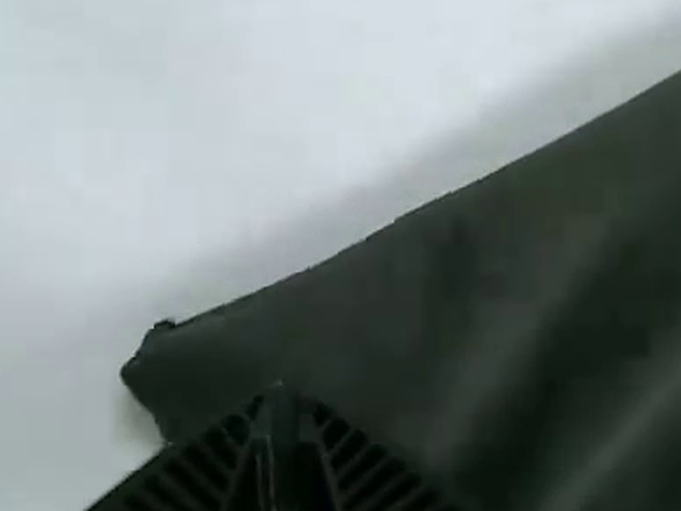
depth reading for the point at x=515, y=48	15.3 cm
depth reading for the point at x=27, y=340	16.1 cm
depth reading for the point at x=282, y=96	15.6 cm
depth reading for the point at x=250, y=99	15.7 cm
